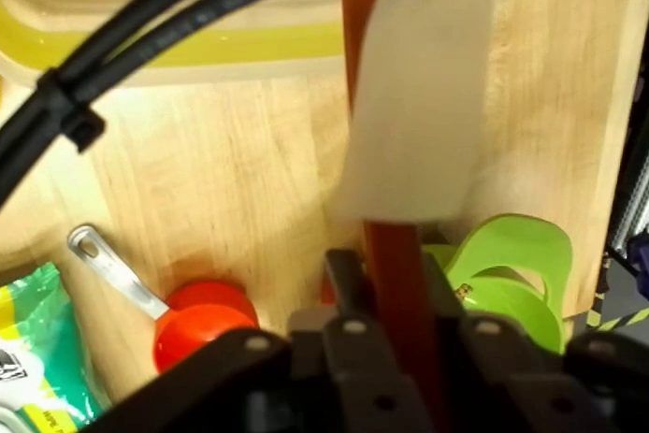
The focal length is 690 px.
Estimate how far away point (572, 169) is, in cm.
49.5
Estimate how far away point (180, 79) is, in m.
0.337
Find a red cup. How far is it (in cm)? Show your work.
Location: (209, 304)
Opposite edges: (155, 336), (244, 294)
Size in pixels = sqrt((244 - 155)**2 + (336 - 294)**2) = 98 px
Actual size ~ 6.4 cm
Distance from the camera = focal length * actual size / size in pixels = 690 * 6.4 / 98 = 45.1 cm
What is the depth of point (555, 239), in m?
0.415
